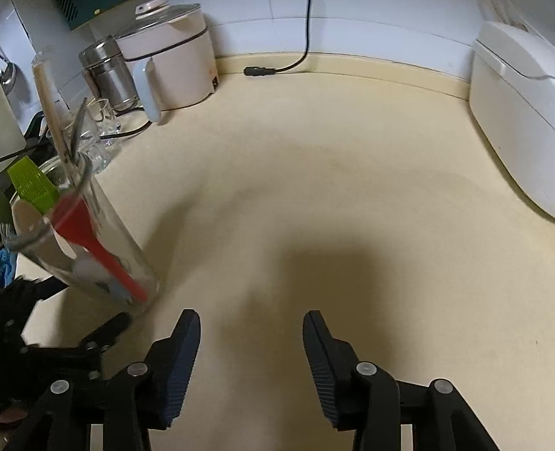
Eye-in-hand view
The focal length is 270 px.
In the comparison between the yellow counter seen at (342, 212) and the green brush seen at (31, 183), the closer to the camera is the green brush.
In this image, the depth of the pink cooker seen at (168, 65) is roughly 381 millimetres.
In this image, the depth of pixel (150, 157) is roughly 387 millimetres.
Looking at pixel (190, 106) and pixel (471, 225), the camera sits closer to pixel (471, 225).
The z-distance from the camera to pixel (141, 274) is 216 millimetres.
